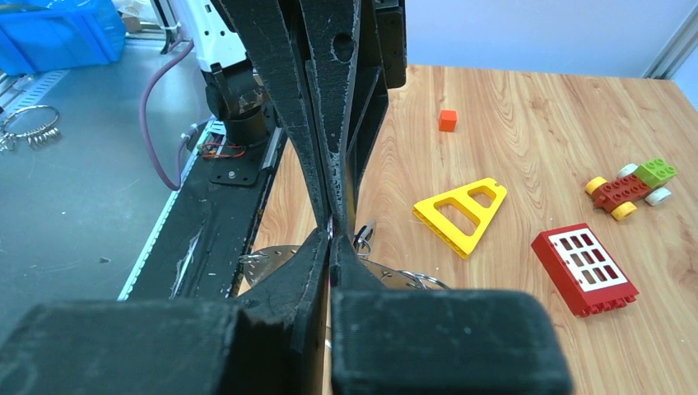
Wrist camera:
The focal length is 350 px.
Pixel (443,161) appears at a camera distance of 55.0 centimeters.
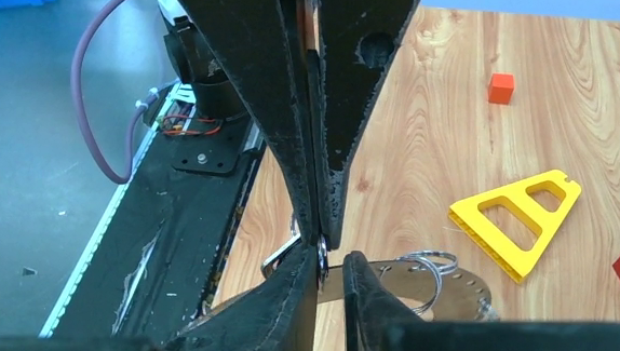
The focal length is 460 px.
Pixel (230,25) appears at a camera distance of 8.9 centimeters.
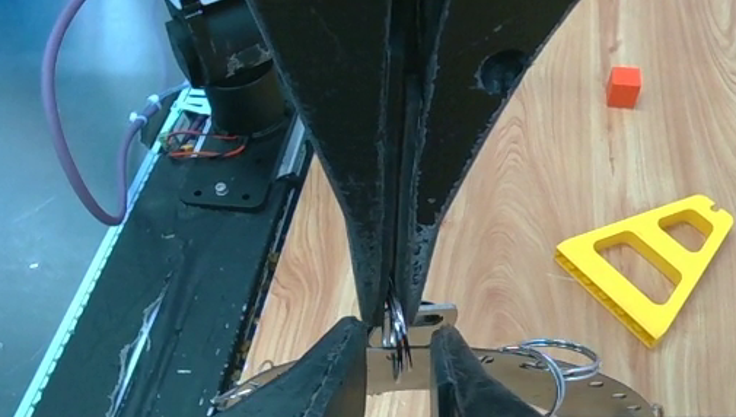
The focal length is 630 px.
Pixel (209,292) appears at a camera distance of 46.6 centimeters.
